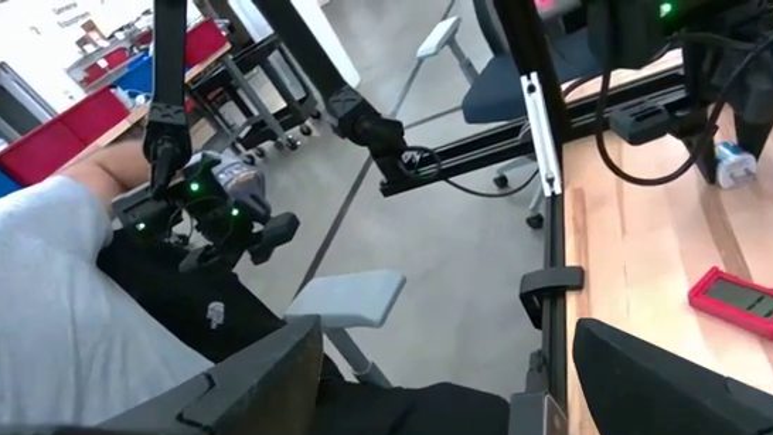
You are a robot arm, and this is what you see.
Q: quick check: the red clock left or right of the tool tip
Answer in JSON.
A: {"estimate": "right"}
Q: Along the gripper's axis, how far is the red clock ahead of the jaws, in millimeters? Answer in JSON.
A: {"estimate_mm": 194}
